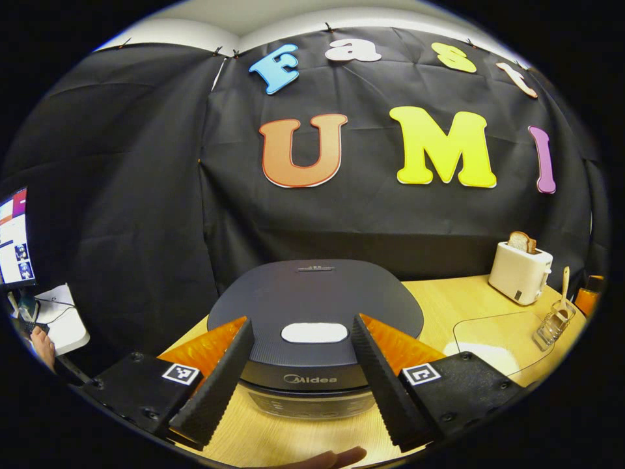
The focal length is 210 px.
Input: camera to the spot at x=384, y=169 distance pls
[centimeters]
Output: 54.4
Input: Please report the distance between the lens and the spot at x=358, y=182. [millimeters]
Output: 571
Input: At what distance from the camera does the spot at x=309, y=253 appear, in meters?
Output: 0.652
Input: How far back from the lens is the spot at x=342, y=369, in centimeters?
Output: 10.5
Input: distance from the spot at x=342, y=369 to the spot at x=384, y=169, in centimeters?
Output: 57.1
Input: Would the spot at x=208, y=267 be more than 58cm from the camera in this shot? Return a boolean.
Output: true
